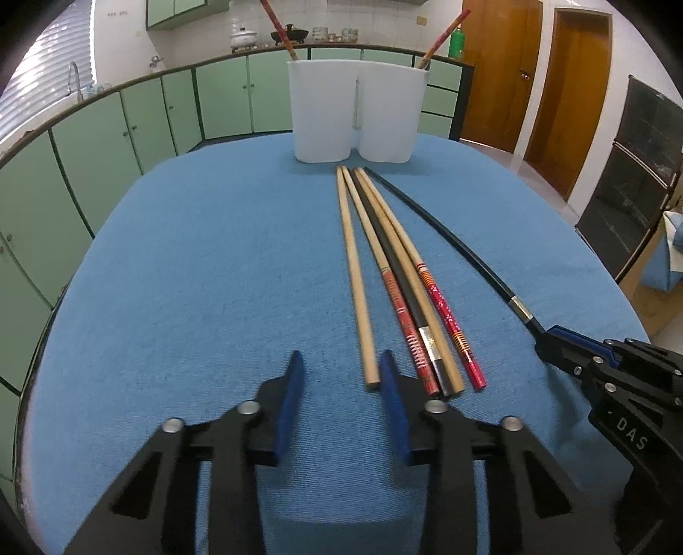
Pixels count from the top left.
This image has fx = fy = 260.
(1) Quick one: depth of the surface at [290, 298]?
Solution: The depth is 15.0 cm.
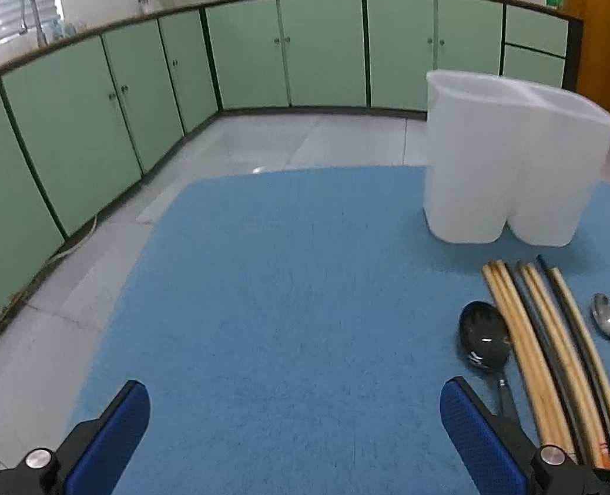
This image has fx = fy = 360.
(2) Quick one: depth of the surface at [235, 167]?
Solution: The depth is 155.8 cm.
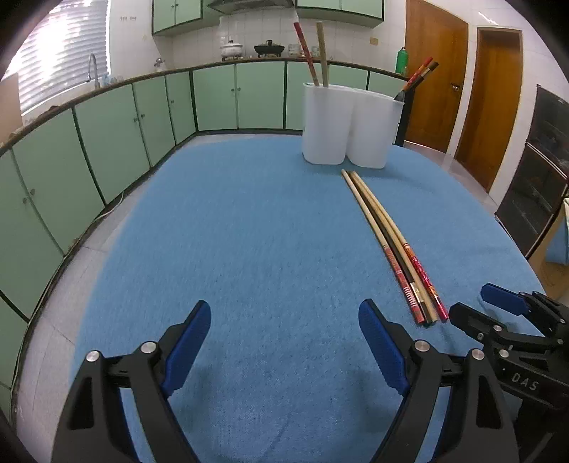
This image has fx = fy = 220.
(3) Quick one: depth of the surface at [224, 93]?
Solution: The depth is 166.2 cm.
